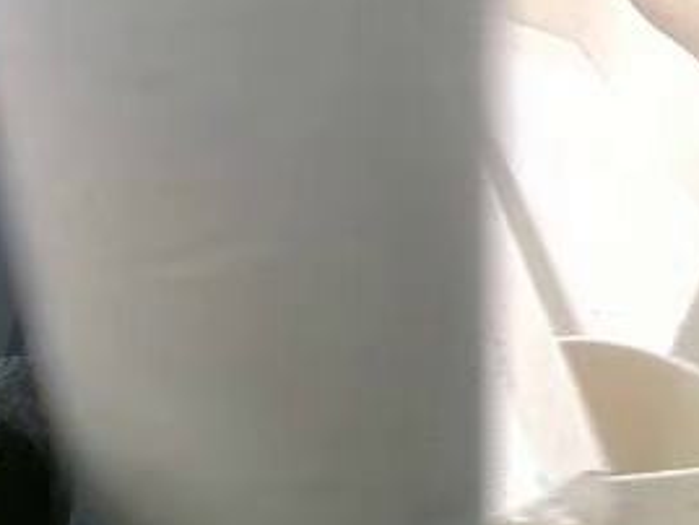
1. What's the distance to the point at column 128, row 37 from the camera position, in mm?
It's roughly 65mm from the lens.
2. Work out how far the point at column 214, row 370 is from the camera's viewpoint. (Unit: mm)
I'd say 76mm.
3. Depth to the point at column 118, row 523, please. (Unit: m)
Approximately 0.080m.
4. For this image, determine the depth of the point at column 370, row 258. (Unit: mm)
Estimated at 73mm.
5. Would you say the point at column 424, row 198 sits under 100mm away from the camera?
yes
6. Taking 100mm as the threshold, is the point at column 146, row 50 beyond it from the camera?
no
